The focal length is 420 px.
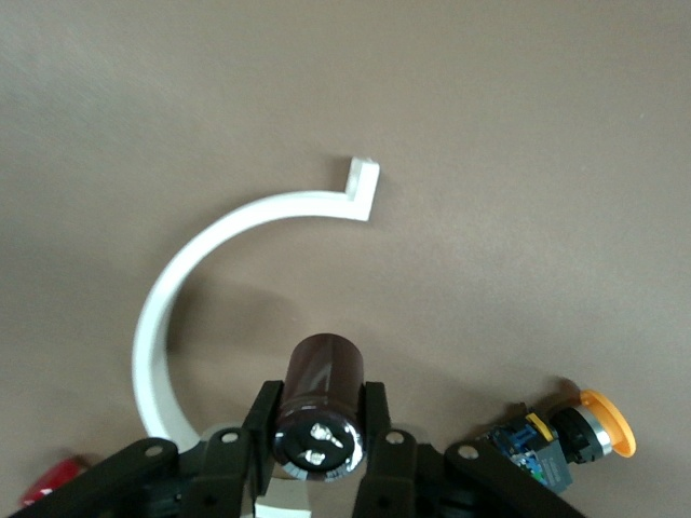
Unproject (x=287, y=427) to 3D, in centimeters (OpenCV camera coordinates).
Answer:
(-1.8, 4.9, 12.3)

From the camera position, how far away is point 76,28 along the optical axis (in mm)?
172

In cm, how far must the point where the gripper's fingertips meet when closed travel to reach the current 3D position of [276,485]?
8.1

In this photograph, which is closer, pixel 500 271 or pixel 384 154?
pixel 384 154

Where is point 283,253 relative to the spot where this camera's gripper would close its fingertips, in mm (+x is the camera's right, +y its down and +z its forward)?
(-21, -67, 38)

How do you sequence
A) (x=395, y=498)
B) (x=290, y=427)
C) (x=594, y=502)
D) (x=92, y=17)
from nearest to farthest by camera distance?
(x=395, y=498), (x=290, y=427), (x=92, y=17), (x=594, y=502)

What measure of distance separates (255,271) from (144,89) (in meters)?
0.093

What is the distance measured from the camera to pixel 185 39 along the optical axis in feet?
0.589

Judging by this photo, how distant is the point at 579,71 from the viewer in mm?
213

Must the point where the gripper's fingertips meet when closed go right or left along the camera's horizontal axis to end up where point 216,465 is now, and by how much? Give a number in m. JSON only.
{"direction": "left", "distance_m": 0.022}

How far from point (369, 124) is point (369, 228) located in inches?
1.95

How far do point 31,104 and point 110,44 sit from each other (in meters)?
0.041

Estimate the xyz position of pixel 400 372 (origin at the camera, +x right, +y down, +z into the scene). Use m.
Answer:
(0.027, 0.059, 0.225)

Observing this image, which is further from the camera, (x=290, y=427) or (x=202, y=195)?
(x=202, y=195)

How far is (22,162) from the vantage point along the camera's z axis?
17.7cm

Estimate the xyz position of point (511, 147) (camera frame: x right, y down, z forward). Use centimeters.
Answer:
(8.3, -6.0, 21.3)

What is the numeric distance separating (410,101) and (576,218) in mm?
111

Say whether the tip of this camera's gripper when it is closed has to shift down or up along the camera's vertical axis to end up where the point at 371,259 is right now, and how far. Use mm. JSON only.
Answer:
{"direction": "up", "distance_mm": 64}

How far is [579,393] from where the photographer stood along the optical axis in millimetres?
248

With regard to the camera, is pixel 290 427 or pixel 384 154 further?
pixel 384 154

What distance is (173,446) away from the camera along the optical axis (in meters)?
0.113

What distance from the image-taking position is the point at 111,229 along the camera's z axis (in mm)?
188

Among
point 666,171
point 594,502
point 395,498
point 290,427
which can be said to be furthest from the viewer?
point 594,502

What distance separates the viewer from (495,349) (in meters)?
0.233

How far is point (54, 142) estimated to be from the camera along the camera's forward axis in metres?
0.178

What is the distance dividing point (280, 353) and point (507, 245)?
132 mm

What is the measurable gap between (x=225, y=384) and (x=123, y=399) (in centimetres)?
4.8
